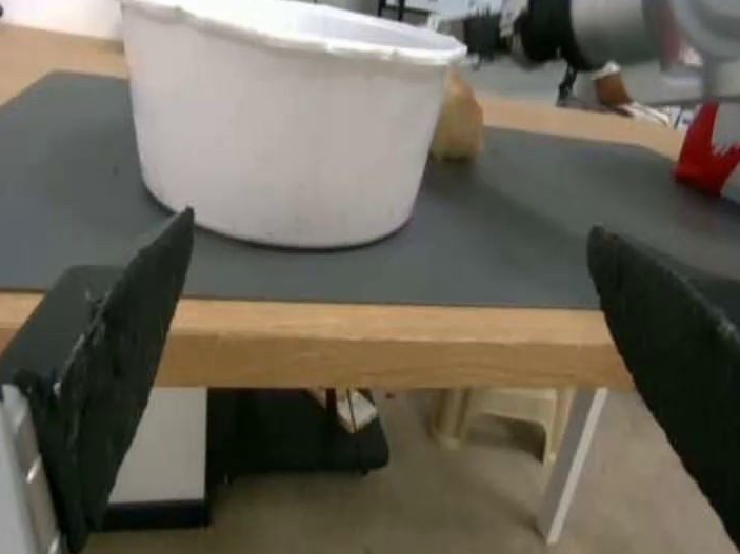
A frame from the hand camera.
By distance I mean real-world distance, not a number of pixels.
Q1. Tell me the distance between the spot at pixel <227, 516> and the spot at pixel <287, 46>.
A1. Approximately 1051 millimetres.

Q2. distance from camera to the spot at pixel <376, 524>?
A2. Approximately 1196 millimetres.

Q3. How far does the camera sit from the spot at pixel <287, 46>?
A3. Approximately 240 millimetres.

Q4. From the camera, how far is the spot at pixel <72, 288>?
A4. Approximately 92 millimetres.

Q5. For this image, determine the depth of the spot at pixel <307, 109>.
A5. Approximately 265 millimetres.

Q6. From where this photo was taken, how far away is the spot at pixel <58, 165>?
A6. Approximately 345 millimetres.

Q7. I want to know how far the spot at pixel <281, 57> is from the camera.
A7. Approximately 249 millimetres.

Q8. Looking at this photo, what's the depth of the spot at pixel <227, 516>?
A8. Approximately 1134 millimetres.

